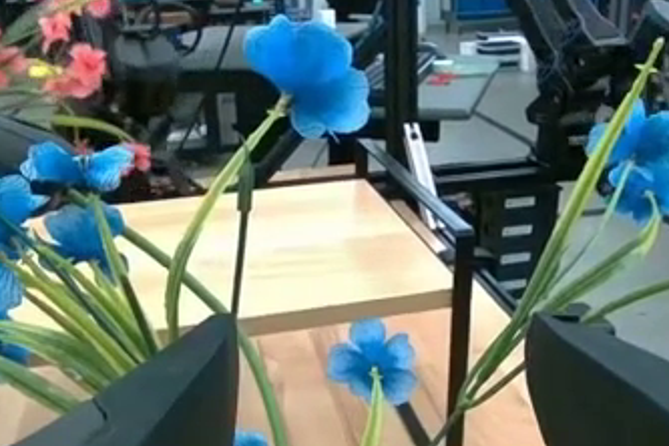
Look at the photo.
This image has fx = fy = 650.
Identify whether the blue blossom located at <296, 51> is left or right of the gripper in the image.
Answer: left
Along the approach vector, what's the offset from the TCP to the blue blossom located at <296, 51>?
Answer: 8 cm
